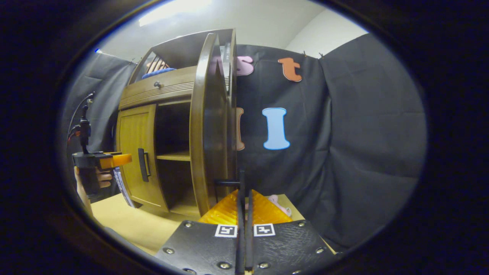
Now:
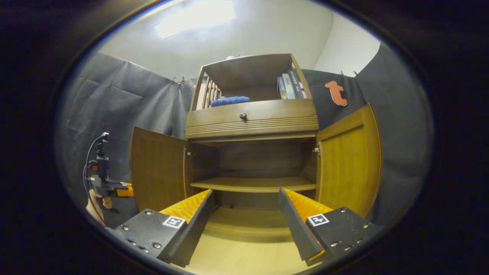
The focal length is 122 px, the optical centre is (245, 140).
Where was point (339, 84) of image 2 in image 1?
[296, 61]
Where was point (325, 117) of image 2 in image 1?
[271, 89]
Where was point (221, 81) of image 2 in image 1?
[167, 58]
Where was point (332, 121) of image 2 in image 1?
[280, 95]
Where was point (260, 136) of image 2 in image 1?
[167, 101]
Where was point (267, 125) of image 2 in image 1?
[174, 89]
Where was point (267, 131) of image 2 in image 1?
[172, 95]
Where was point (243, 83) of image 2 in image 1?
[190, 58]
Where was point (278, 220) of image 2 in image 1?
hidden
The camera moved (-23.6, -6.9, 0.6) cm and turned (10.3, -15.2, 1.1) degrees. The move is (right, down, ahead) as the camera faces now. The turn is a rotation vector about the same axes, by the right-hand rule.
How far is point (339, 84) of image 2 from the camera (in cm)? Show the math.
Match in image 1: (296, 61)
Lens distortion: too large to triangulate
Depth by eye ≈ 82.5 cm
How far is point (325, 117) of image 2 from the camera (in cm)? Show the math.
Match in image 1: (271, 89)
Lens distortion: too large to triangulate
Depth by eye ≈ 80.4 cm
